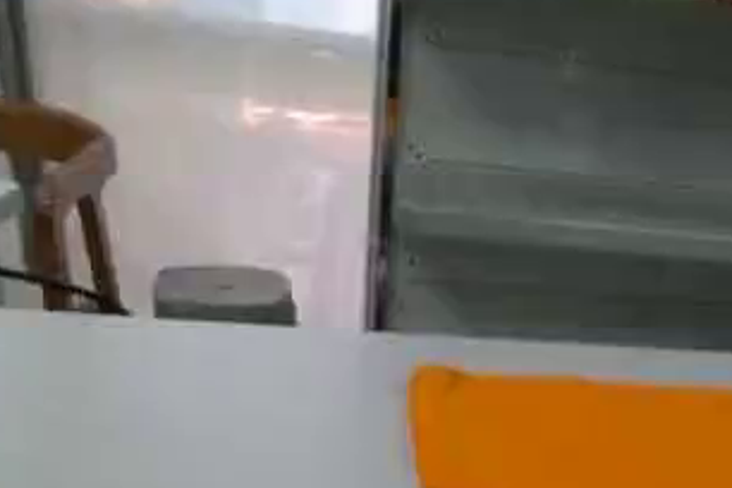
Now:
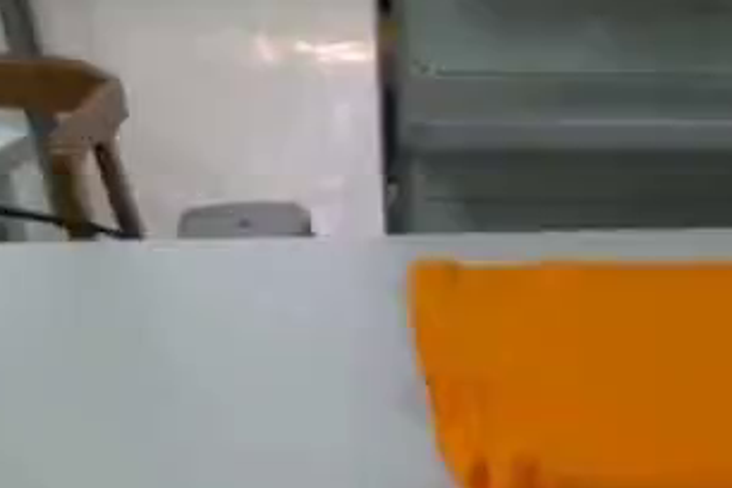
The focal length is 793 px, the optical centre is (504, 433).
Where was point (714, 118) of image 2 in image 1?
[698, 229]
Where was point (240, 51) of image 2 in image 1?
[228, 116]
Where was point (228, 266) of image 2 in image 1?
[219, 353]
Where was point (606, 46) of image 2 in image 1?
[597, 150]
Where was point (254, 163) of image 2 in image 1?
[239, 228]
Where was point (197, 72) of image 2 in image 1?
[191, 135]
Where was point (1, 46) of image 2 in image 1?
out of view
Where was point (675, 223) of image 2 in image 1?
[652, 323]
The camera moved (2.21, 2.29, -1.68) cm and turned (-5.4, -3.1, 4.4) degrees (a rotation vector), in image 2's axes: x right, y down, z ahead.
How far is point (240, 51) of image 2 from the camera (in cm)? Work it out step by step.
Same point in image 1: (228, 116)
Lens distortion: small
Without the rotation = (228, 116) rotated by (5.4, 3.1, -4.4) degrees = (238, 54)
Disparity in y = 54 − 51 = 3 px, too small to triangulate
Estimated depth ≈ 158.3 cm
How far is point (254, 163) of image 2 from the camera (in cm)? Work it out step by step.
Same point in image 1: (239, 228)
Lens distortion: small
Without the rotation = (239, 228) rotated by (5.4, 3.1, -4.4) degrees = (261, 170)
Disparity in x = 261 − 254 = 7 px, too small to triangulate
Estimated depth ≈ 169.2 cm
